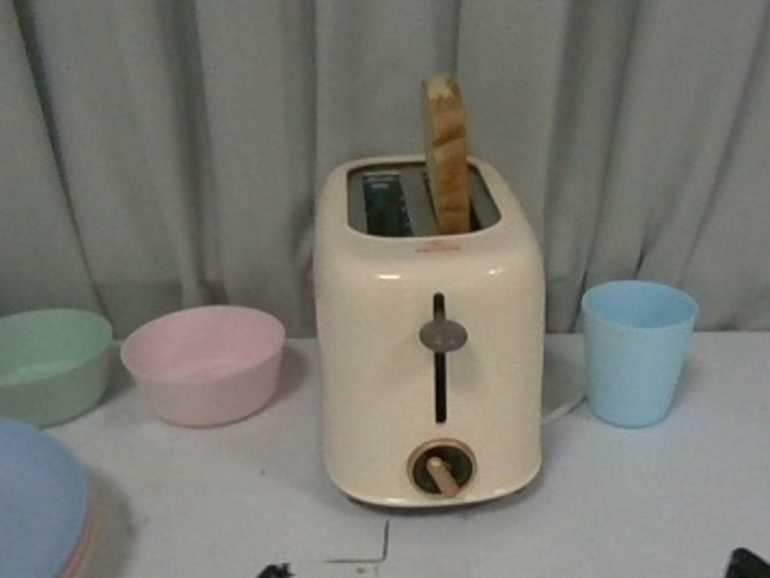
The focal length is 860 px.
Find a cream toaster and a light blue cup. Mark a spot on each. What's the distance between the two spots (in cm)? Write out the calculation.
Cream toaster: at (428, 318), depth ≈ 44.4 cm
Light blue cup: at (643, 382), depth ≈ 57.5 cm
Difference across the image ≈ 15.3 cm
Depth difference = 57.5 - 44.4 = 13.1 cm
Distance = √(difference across the image² + depth difference²) = √(15.3² + 13.1²) = 20.1 cm
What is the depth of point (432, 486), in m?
0.490
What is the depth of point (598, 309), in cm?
60.5
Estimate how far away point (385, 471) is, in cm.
49.1
